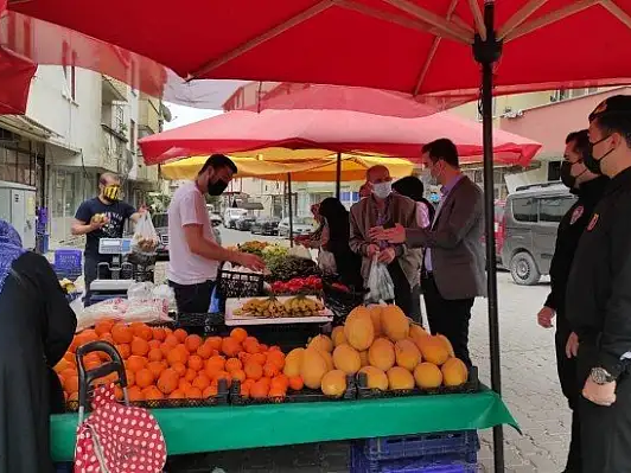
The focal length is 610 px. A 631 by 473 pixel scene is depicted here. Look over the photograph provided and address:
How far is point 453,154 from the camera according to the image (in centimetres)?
493

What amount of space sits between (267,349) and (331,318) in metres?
0.76

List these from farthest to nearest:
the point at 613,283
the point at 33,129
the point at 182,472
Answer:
the point at 33,129, the point at 182,472, the point at 613,283

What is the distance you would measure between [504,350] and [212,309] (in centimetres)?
393

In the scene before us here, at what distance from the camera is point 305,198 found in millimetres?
55686

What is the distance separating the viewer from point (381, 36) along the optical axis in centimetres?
355

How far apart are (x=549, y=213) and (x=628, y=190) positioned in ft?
38.4

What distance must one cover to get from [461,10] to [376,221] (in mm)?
3191

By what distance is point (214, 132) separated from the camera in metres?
6.55

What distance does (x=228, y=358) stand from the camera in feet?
11.3

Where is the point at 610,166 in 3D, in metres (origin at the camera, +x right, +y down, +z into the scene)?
(1.32, -0.31, 2.75)

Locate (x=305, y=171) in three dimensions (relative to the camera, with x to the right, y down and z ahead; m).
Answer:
(-0.19, -1.23, 11.44)

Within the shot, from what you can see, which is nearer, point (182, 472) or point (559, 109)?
point (182, 472)

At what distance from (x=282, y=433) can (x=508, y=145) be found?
4935 millimetres

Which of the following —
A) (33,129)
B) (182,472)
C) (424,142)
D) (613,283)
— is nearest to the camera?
(613,283)

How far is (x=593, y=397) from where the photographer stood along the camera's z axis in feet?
8.29

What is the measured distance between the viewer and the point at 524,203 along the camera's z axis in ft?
46.8

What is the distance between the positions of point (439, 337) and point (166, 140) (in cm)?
416

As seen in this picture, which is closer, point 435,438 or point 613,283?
point 613,283

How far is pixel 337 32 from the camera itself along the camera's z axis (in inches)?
135

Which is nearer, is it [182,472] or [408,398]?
[408,398]

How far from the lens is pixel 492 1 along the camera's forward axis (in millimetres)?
2861

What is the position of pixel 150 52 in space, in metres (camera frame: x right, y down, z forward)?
(-0.94, -1.05, 3.43)
